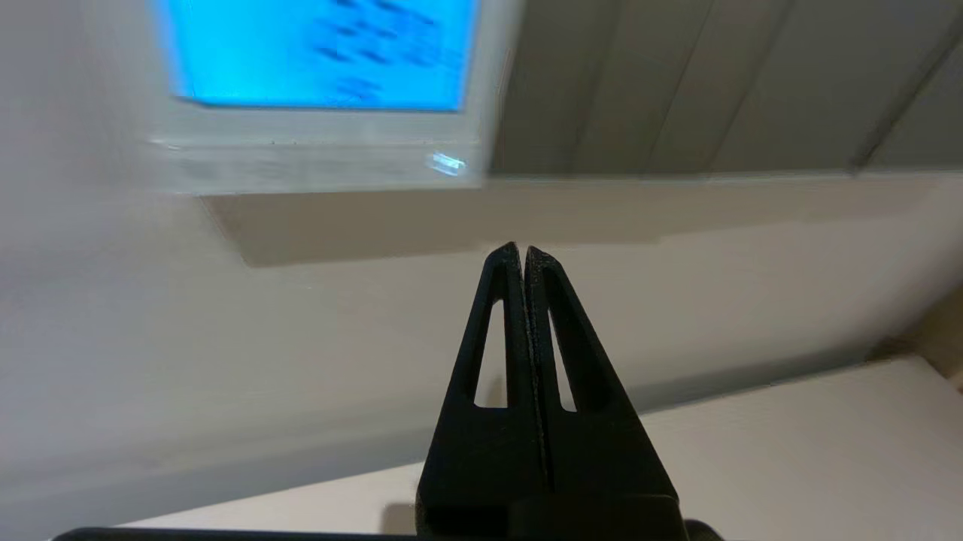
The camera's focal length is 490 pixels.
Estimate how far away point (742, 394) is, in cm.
33.5
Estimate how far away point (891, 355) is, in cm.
41.4
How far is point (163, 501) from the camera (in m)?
0.26
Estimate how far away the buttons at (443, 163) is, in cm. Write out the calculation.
Physical size ~ 1.1 cm
Edges: (429, 158), (464, 171)
Apparent size = sqrt((464 - 429)**2 + (171 - 158)**2) = 37 px
Distance from the camera = focal length * physical size / apparent size = 490 * 1.1 / 37 = 14.6 cm
